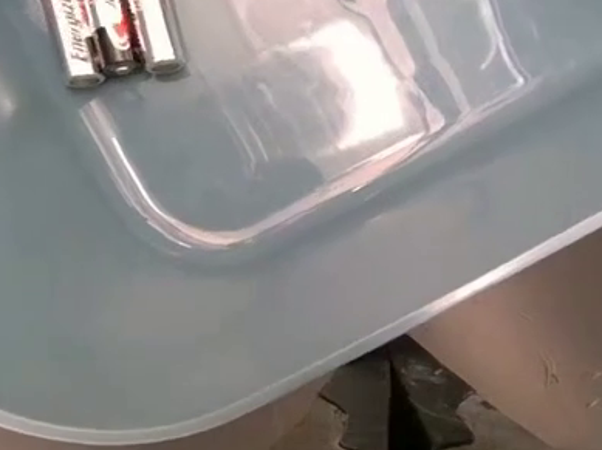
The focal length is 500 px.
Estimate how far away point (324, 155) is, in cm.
19.3
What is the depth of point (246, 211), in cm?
19.3
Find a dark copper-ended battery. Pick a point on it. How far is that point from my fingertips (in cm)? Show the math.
Where the fingertips would meet: pixel (373, 355), depth ~ 10.9 cm
Dark copper-ended battery: pixel (113, 50), depth ~ 17.8 cm
Forward = object depth - fingertip depth = 17.8 - 10.9 = 6.9 cm
Right of the fingertips ~ -8.6 cm
Down from the fingertips ~ -9.7 cm
Total distance = sqrt(forward**2 + right**2 + down**2) = sqrt(6.9**2 + (-8.6)**2 + (-9.7)**2) = 14.7 cm
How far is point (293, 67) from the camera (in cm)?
18.9
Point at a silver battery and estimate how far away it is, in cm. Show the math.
Location: (169, 57)
Edge pixels: (134, 34), (177, 25)
Size in the image = sqrt((177 - 134)**2 + (34 - 25)**2) = 44 px
True size ~ 1.5 cm
Distance from the camera = focal length * true size / size in the image = 500 * 1.5 / 44 = 17.0 cm
